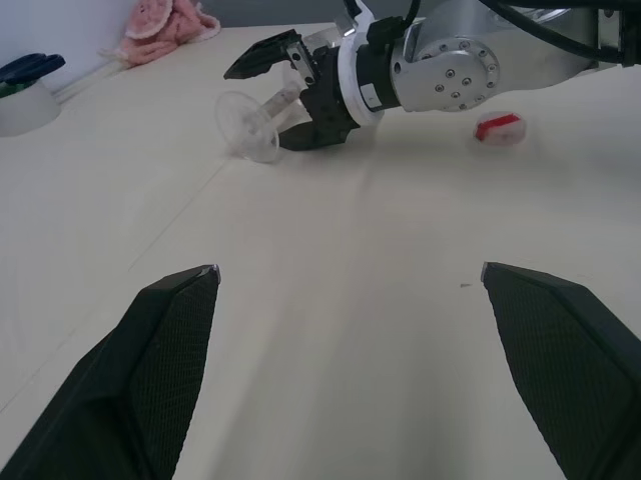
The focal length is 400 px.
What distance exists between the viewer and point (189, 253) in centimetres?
28.4

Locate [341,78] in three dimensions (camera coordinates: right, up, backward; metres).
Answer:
(0.015, 0.118, -0.285)

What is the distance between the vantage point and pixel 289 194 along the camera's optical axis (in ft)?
1.047

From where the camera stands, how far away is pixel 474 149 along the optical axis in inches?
12.72

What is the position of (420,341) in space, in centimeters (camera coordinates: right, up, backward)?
(5.3, -5.3, -20.9)

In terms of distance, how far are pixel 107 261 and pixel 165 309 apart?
25.3 centimetres

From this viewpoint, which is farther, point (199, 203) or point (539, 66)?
point (199, 203)

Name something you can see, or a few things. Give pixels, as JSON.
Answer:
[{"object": "wine glass", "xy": [262, 118]}]

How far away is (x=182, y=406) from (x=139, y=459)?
0.045 ft

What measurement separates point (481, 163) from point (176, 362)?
0.956 feet

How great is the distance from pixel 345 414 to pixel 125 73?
0.651 metres

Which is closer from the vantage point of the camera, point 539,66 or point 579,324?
point 579,324

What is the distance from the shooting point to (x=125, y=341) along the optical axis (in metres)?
0.064

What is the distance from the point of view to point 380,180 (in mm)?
314

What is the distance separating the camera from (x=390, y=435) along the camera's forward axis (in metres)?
0.177

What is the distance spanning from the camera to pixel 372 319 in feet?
0.732

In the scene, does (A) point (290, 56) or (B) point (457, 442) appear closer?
(B) point (457, 442)

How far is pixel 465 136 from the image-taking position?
0.339m
